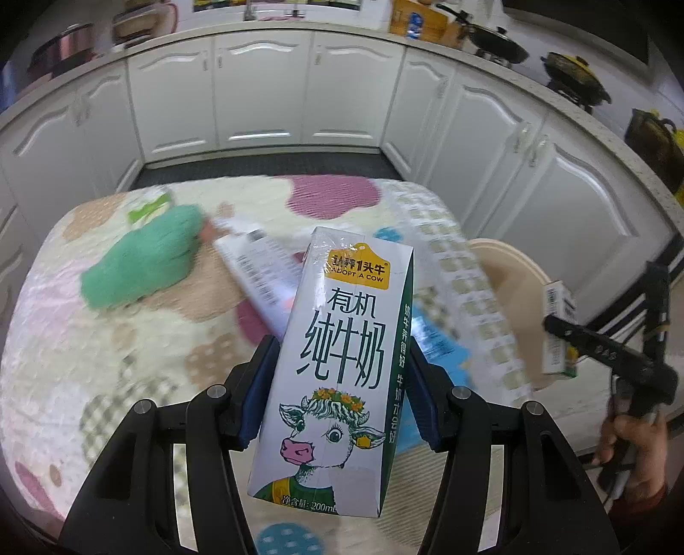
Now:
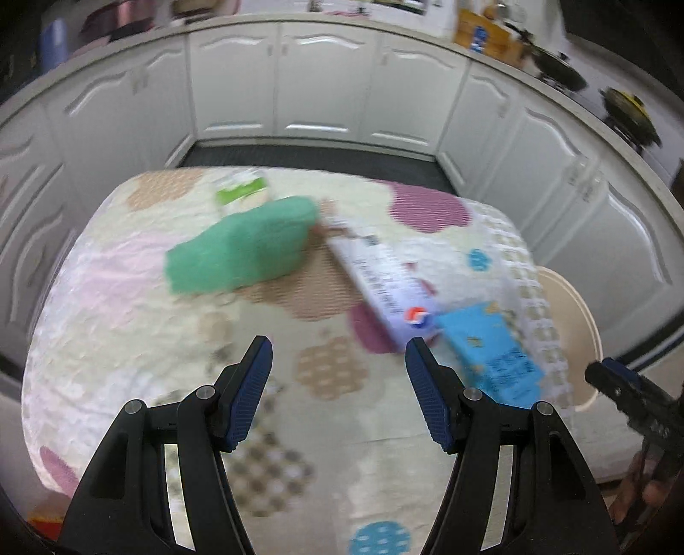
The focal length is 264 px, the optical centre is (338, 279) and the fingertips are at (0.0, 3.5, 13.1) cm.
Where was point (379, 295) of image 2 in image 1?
[259, 288]
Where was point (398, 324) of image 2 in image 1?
[274, 315]
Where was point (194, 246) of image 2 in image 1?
[100, 265]
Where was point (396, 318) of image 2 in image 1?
[274, 309]
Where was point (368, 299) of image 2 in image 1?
[249, 293]
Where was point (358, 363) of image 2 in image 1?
[242, 358]
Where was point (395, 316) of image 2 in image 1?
[273, 307]
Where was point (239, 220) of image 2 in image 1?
[131, 236]
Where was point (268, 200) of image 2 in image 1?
[163, 213]
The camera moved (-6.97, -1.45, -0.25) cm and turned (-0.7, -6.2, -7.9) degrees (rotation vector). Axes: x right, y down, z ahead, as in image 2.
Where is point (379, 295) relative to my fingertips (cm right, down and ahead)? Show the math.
Match in image 1: (259, 288)
Lens distortion: small
Corrected for the turn = (259, 288) rotated by (0.7, 6.2, 7.9) degrees = (289, 276)
Disparity in x = 289 - 379 = -90 px
Pixels from centre = 289 - 338 = -49 px
Depth = (focal length * move right - pixels from centre * move ahead) / disparity = (264 * (-6.97) - (-49) * (-0.25)) / (-90) = (-1840.08 - 12.25) / (-90) = -1852.33 / (-90) = 20.6 cm
Right of the camera = (x - centre x) * depth / focal length = (379 - 338) * 20.6 / 264 = 3.2 cm
Down from the camera = (y - centre y) * depth / focal length = (295 - 279) * 20.6 / 264 = 1.2 cm
Offset = (right, down, depth) - fingertips = (3.2, 1.2, 20.6) - (0.0, 3.5, 13.1) = (3.2, -2.3, 7.5) cm
If I closed now, would that point be between the fingertips? no
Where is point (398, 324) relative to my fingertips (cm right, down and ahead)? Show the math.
Match in image 1: (274, 315)
Lens distortion: small
Corrected for the turn = (274, 315) rotated by (0.7, 6.2, 7.9) degrees = (300, 304)
Disparity in x = 300 - 398 = -98 px
Pixels from centre = 300 - 338 = -38 px
Depth = (focal length * move right - pixels from centre * move ahead) / disparity = (264 * (-6.97) - (-38) * (-0.25)) / (-98) = (-1840.08 - 9.5) / (-98) = -1849.58 / (-98) = 18.9 cm
Right of the camera = (x - centre x) * depth / focal length = (398 - 338) * 18.9 / 264 = 4.3 cm
Down from the camera = (y - centre y) * depth / focal length = (324 - 279) * 18.9 / 264 = 3.2 cm
Offset = (right, down, depth) - fingertips = (4.3, 3.2, 18.9) - (0.0, 3.5, 13.1) = (4.3, -0.3, 5.8) cm
If I closed now, would that point be between the fingertips? no
